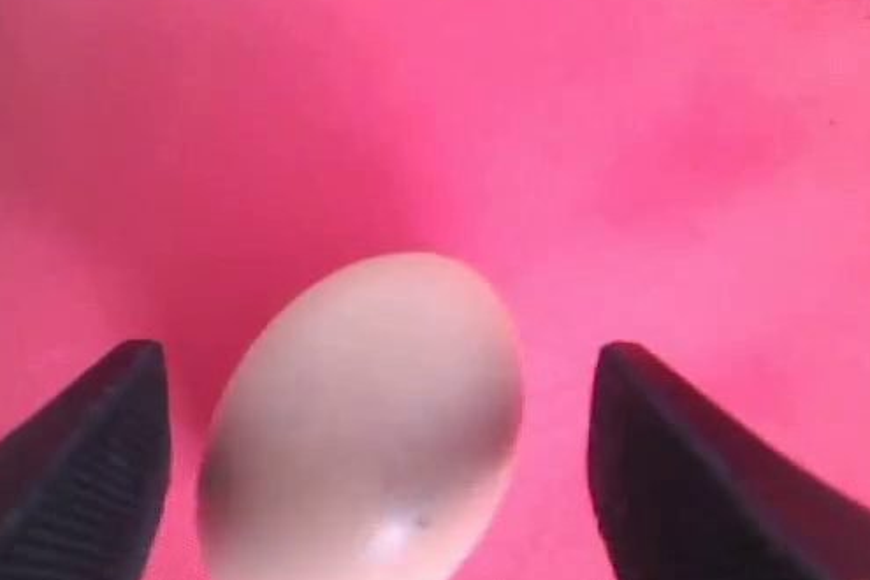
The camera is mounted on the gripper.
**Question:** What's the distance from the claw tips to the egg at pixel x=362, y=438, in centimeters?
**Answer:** ~1.1 cm

